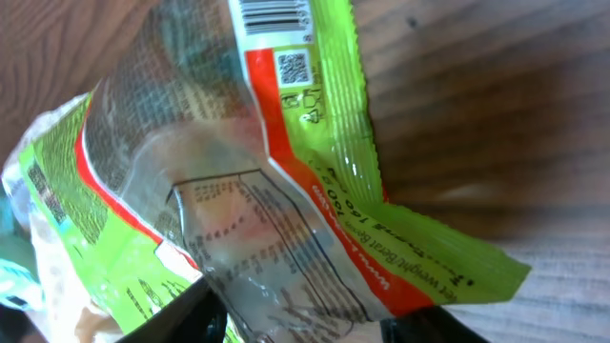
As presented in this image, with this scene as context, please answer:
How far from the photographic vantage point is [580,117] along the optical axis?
79 millimetres

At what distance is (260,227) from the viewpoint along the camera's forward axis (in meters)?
0.07

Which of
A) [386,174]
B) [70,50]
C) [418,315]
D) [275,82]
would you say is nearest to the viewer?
[418,315]

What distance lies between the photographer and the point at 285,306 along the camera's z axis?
68 mm

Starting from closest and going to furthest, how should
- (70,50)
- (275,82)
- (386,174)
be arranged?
1. (275,82)
2. (386,174)
3. (70,50)

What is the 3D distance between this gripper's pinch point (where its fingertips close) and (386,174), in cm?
4.7

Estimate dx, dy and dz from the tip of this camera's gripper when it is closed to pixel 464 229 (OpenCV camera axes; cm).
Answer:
(5.4, -1.5, 0.7)

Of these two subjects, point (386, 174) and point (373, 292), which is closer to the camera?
point (373, 292)

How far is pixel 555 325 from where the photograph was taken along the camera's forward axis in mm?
96

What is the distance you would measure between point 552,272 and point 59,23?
0.883 feet

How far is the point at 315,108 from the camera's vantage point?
0.300 ft

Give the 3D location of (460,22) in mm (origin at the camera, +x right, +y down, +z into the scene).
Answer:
(44, -42, 86)

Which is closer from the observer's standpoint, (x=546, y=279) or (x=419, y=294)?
(x=419, y=294)

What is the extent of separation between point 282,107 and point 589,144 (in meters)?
0.08

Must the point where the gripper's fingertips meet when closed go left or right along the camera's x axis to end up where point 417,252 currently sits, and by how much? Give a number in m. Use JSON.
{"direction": "right", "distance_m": 0.028}

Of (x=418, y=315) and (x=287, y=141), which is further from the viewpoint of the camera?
(x=287, y=141)

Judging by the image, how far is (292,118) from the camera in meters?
0.09

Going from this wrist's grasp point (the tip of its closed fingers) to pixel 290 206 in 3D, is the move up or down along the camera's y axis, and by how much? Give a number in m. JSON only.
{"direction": "up", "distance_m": 0.026}

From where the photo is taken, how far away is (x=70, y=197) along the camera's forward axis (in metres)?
0.12

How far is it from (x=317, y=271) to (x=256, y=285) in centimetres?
1.4

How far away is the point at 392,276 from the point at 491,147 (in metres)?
0.05

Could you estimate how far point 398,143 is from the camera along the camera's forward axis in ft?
0.34

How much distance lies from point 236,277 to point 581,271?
0.10 m

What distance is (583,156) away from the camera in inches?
3.19

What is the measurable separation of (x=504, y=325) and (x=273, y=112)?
0.10 meters

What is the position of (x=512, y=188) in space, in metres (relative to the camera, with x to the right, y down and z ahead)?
(0.062, 0.005, 0.091)

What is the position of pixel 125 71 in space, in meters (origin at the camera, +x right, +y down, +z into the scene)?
(-0.051, -0.029, 0.089)
